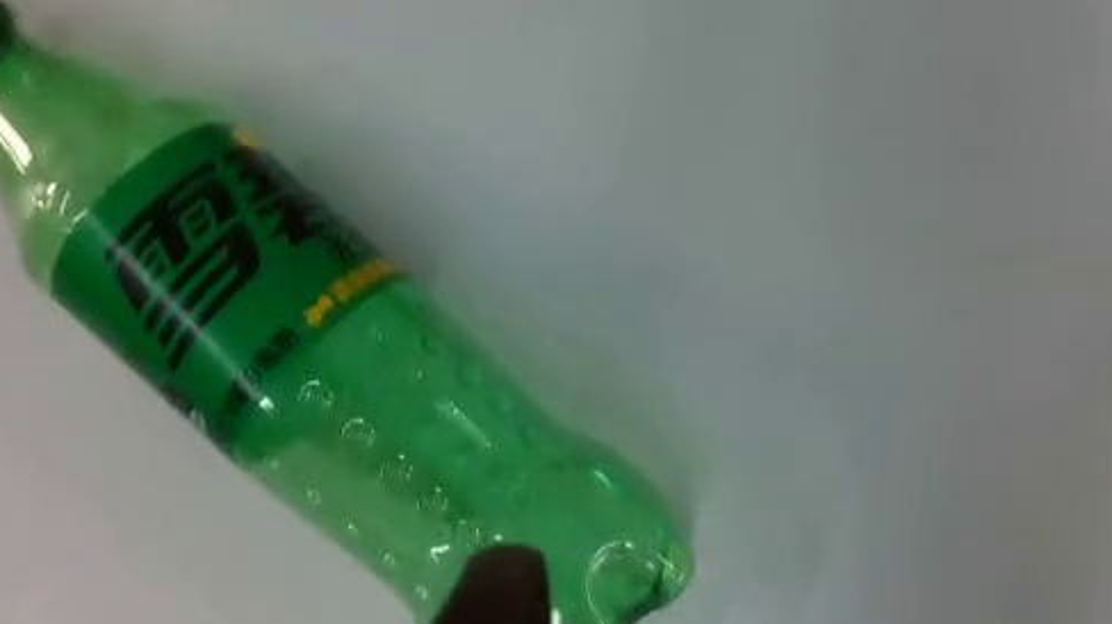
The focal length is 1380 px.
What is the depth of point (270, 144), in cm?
38.6
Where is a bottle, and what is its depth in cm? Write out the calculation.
Position in the image: (244, 299)
Endpoints: (186, 418), (351, 229)
Size in pixels = √((351 - 186)² + (418 - 229)²) = 251 px
Actual size ≈ 5.9 cm
Depth = focal length · actual size / size in pixels = 1380 · 5.9 / 251 = 32.4 cm
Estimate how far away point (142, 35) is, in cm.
39.4
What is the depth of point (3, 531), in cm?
37.3
